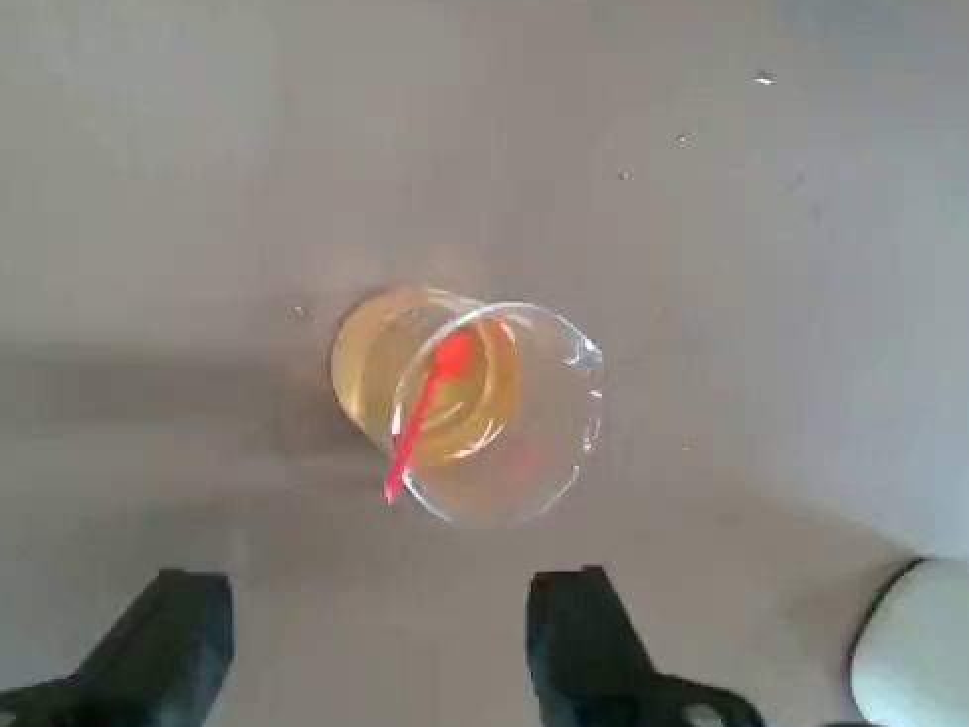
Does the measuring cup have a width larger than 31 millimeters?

Yes

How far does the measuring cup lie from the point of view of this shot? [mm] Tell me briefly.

In this image, the depth of the measuring cup is roughly 307 millimeters.

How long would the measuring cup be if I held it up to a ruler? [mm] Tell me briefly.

Measured end to end, the measuring cup is approximately 107 millimeters.

